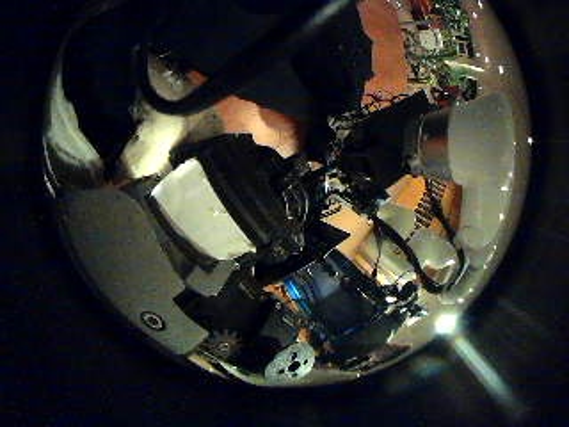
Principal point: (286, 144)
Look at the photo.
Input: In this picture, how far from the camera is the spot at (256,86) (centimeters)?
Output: 23 cm
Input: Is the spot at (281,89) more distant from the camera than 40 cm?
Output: no
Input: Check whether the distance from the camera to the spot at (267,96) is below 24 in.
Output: yes
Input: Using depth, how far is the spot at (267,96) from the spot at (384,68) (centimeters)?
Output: 49 cm
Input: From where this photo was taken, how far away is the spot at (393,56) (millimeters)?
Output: 418 mm
